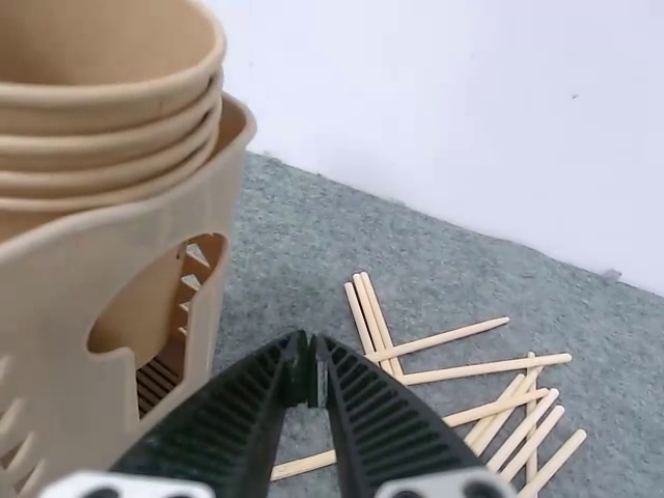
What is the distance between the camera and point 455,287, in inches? about 14.3 in
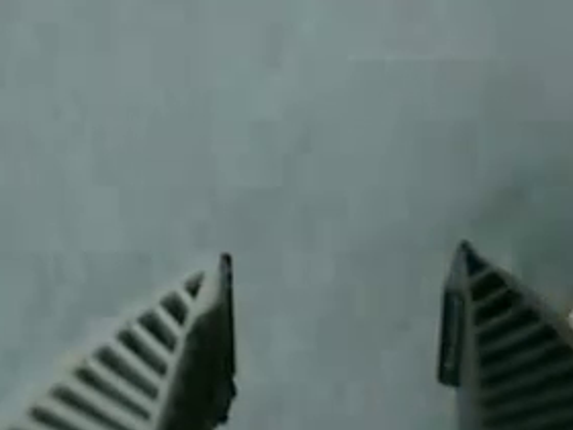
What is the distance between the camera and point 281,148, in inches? about 14.9 in
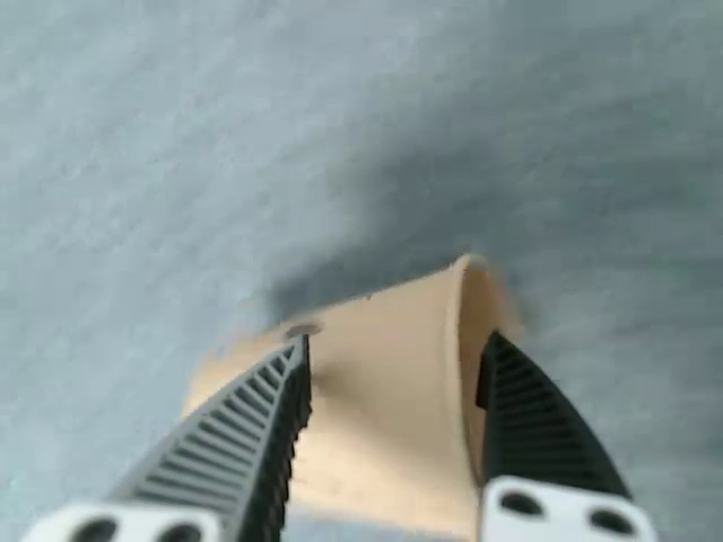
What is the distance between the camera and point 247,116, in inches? about 6.1 in
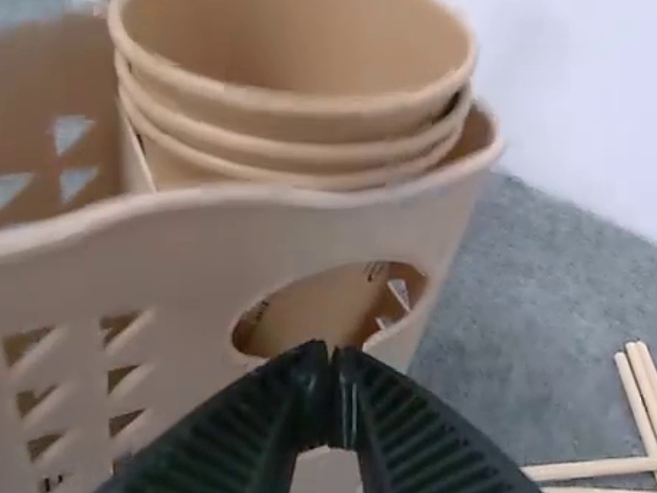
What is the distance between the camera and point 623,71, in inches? about 15.2 in
